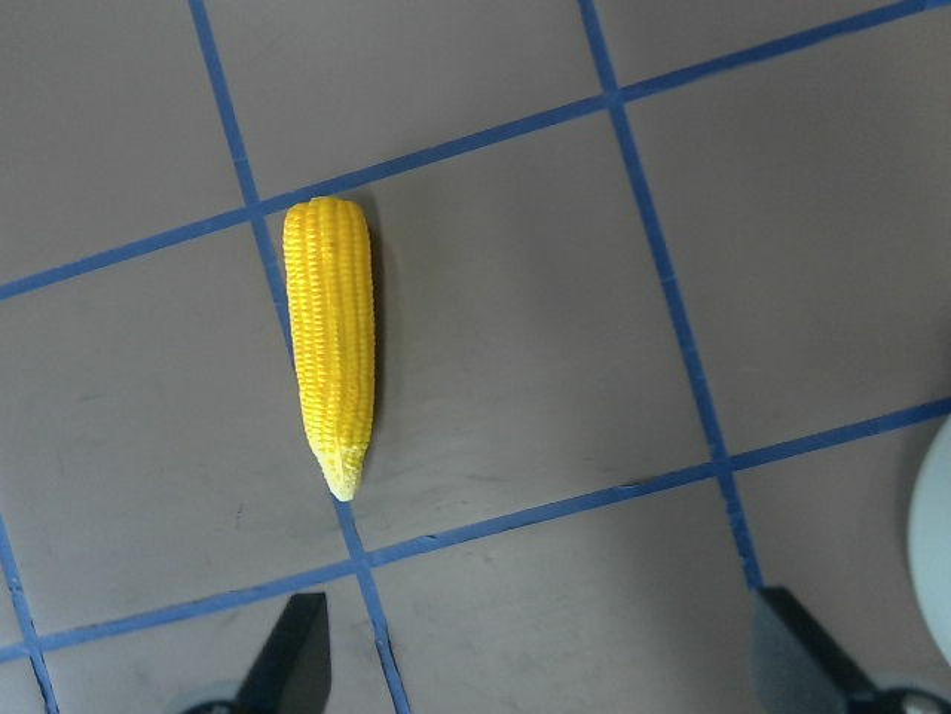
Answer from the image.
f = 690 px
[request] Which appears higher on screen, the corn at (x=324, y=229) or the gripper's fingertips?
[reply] The corn at (x=324, y=229)
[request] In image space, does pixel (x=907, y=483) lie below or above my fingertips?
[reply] Above
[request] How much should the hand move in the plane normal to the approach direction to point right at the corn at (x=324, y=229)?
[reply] Left by 10.2 cm, then up by 10.7 cm
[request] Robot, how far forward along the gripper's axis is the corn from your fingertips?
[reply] 24.8 cm
